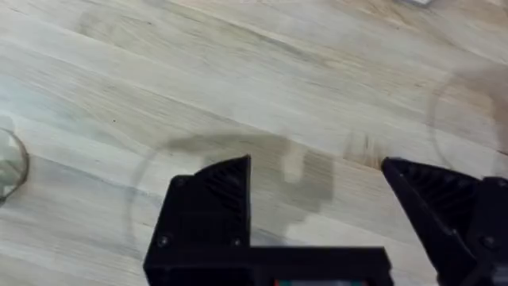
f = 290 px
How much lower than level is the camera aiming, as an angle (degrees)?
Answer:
83
